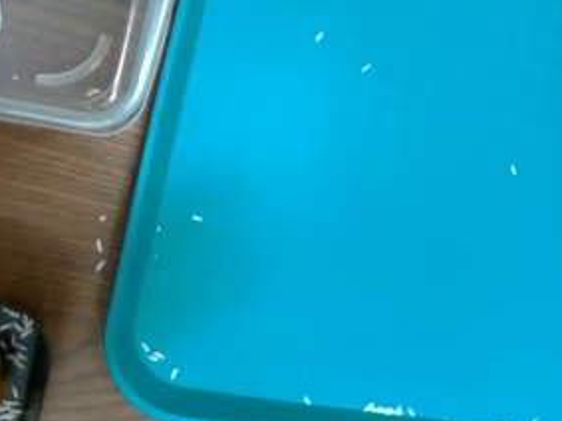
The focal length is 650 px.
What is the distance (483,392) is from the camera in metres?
0.39

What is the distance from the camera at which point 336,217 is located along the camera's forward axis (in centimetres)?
35.3

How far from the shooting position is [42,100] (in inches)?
12.18

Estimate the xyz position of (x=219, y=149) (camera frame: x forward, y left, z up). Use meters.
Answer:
(0.334, 0.032, 0.031)

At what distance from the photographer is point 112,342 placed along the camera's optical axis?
32.1cm

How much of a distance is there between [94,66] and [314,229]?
0.461 ft

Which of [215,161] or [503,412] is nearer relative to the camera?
[215,161]

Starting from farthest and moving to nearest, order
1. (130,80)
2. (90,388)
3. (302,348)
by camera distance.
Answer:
(302,348), (90,388), (130,80)

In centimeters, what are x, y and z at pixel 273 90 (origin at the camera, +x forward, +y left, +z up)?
(33.7, 0.4, 6.3)

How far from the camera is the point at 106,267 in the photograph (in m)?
0.33

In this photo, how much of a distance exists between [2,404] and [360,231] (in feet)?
0.65

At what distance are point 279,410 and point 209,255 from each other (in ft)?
0.31

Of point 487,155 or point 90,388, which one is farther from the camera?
point 487,155

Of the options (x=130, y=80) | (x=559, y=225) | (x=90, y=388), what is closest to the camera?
(x=130, y=80)

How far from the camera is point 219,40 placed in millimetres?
328

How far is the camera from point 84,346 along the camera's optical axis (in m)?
0.33

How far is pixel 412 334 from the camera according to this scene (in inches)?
14.66

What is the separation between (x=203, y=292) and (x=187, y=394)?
0.177ft

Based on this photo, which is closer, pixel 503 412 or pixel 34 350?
pixel 34 350

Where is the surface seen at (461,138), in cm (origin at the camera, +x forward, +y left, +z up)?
(36.6, -10.4, 4.2)

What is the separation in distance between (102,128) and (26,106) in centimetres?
3.6

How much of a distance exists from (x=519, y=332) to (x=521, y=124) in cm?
12.6

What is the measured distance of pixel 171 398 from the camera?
338 millimetres
